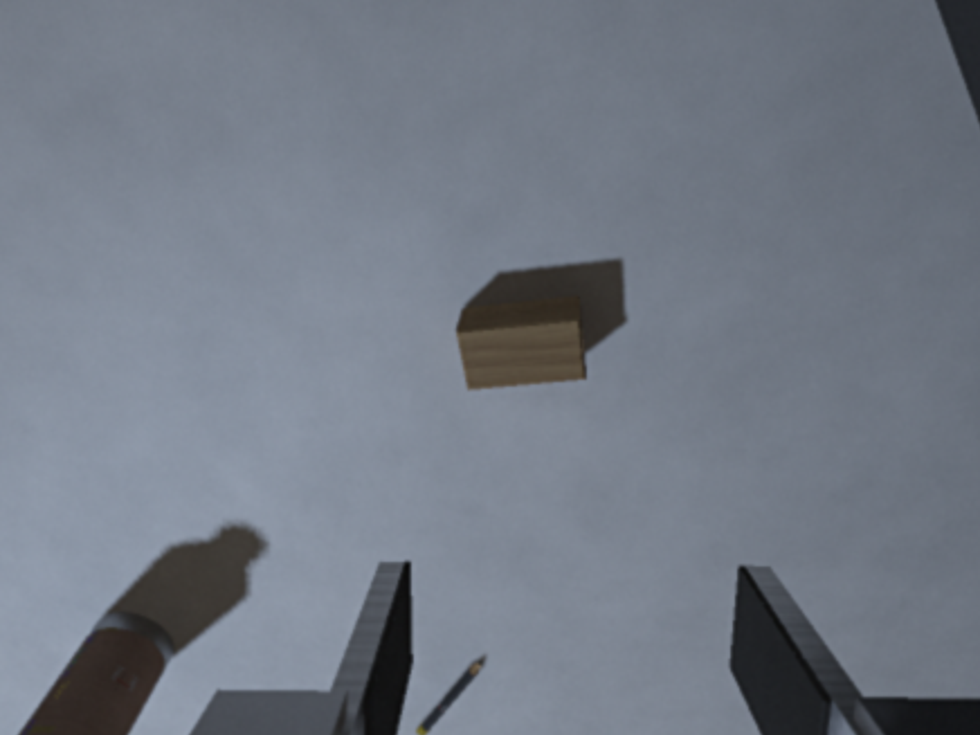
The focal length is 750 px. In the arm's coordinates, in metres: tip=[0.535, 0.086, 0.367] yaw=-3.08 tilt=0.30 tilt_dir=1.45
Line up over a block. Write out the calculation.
Block: pixel (522, 342)
Spot straight below the gripper: (568, 159)
Offset right in the image: about -0.019 m
Offset up in the image: about -0.087 m
Image right, in the arm's axes = (cos(yaw), sin(yaw)) = (cos(-3.08), sin(-3.08)) = (-0.998, -0.062)
Image up, in the arm's axes = (-sin(yaw), cos(yaw)) = (0.062, -0.998)
Move = offset right * image right + offset up * image up = -0.019 * (-0.998, -0.062) + (-0.087) * (0.062, -0.998) = (0.014, 0.088) m
Target = tip + move = (0.535, 0.086) + (0.014, 0.088) = (0.549, 0.174) m
Distance to move = sqrt(0.014^2 + 0.088^2) = 0.089 m
Lined up to begin with (within 0.02 m)? 0.089 >= 0.02, so no
